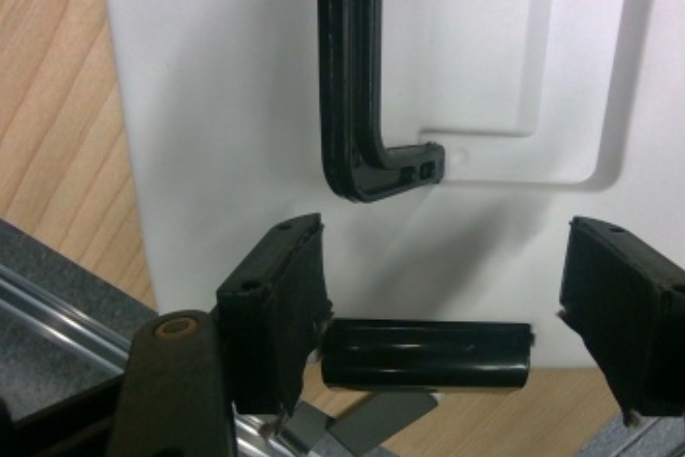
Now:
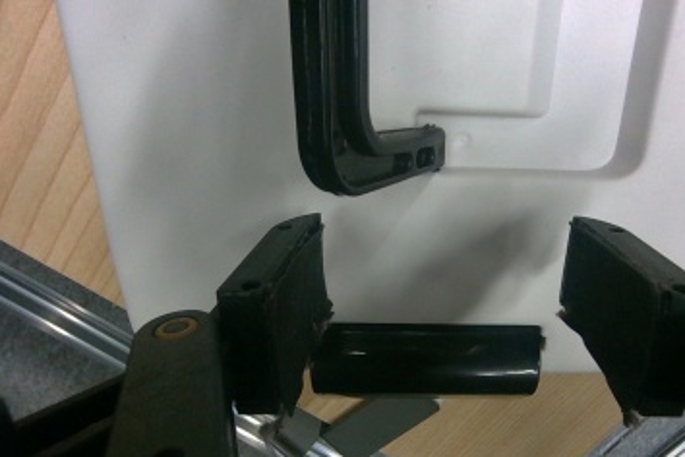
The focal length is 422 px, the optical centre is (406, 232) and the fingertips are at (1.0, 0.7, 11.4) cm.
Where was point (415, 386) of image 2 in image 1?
[415, 378]
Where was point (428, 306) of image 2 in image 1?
[428, 305]
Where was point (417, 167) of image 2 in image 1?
[420, 179]
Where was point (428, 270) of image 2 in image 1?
[429, 270]
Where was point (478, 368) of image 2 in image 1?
[473, 363]
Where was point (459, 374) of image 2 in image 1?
[456, 369]
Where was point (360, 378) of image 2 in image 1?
[365, 370]
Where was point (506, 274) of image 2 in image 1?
[499, 274]
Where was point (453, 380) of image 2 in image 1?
[450, 374]
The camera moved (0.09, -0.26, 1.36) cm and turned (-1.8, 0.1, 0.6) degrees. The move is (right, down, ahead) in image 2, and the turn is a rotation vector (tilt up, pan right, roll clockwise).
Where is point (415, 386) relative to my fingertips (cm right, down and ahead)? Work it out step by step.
Same point in image 1: (415, 378)
Lens distortion: small
With the camera's turn undone = (415, 378) rotated by (1.8, -0.1, -0.6) degrees = (416, 363)
Disparity in y = 363 − 386 = -23 px
Pixels from centre = 363 − 232 = 131 px
Depth = (focal length × move down − pixels from centre × move ahead) ÷ disparity = (422 × (-0.26) − 131 × 1.36) ÷ (-23) = (-109.72 − 178.16) ÷ (-23) = -287.88 ÷ (-23) = 12.5 cm
Right of the camera = (x − centre x) × depth ÷ focal length = (415 − 406) × 12.5 ÷ 422 = 0.3 cm
Down from the camera = (y − centre y) × depth ÷ focal length = (386 − 232) × 12.5 ÷ 422 = 4.6 cm
From the fingertips = (right, down, depth) − fingertips = (0.3, 4.6, 12.5) − (1.0, 0.7, 11.4) = (-0.7, 3.9, 1.1) cm
Between the fingers? no
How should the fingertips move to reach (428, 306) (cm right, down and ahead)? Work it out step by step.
Same point in image 1: (428, 305)
Lens distortion: small
With the camera's turn undone = (428, 305) rotated by (1.8, -0.1, -0.6) degrees = (428, 291)
Disparity in y = 291 − 306 = -15 px
Pixels from centre = 291 − 232 = 59 px
Depth = (focal length × move down − pixels from centre × move ahead) ÷ disparity = (422 × (-0.26) − 59 × 1.36) ÷ (-15) = (-109.72 − 80.24) ÷ (-15) = -189.96 ÷ (-15) = 12.7 cm
Right of the camera = (x − centre x) × depth ÷ focal length = (428 − 406) × 12.7 ÷ 422 = 0.7 cm
Down from the camera = (y − centre y) × depth ÷ focal length = (306 − 232) × 12.7 ÷ 422 = 2.2 cm
From the fingertips = (right, down, depth) − fingertips = (0.7, 2.2, 12.7) − (1.0, 0.7, 11.4) = (-0.3, 1.5, 1.3) cm
Between the fingers? no
